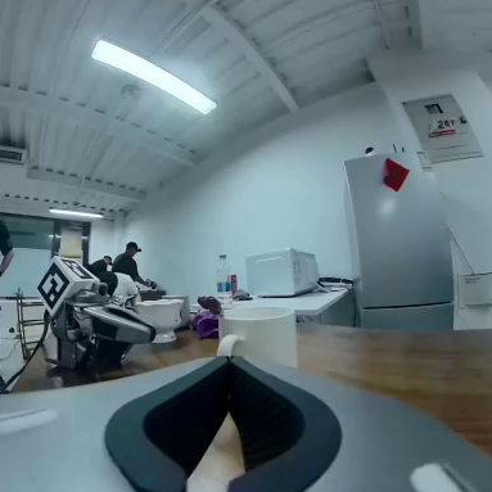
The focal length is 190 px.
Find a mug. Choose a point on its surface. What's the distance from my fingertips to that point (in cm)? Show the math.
Where the fingertips would meet: pixel (221, 359), depth: about 10.7 cm
Mug: pixel (263, 334), depth: about 15.7 cm
Ahead = object depth - fingertip depth = 15.7 - 10.7 = 5.0 cm
Right of the fingertips: about 3.3 cm
Down from the fingertips: about 0.3 cm
Distance = sqrt(ahead^2 + right^2 + down^2) = sqrt(5.0^2 + 3.3^2 + 0.3^2) = 6.0 cm
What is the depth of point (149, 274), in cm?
350.0
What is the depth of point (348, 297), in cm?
129.0
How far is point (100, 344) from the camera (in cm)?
25.9
